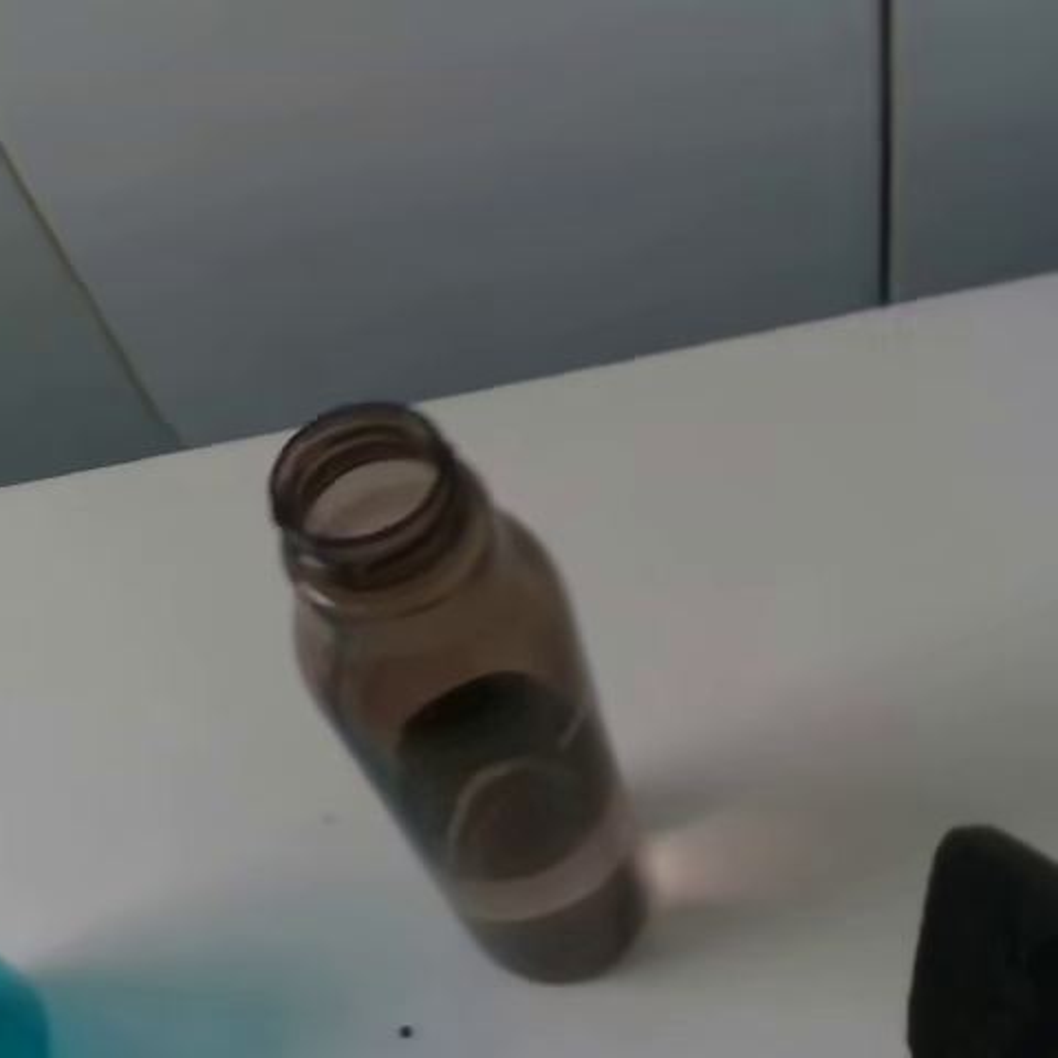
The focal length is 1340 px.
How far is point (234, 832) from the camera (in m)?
0.47
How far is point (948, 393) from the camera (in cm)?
51.0
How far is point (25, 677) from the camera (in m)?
0.54
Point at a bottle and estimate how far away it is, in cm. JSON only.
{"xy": [437, 651], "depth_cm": 28.7}
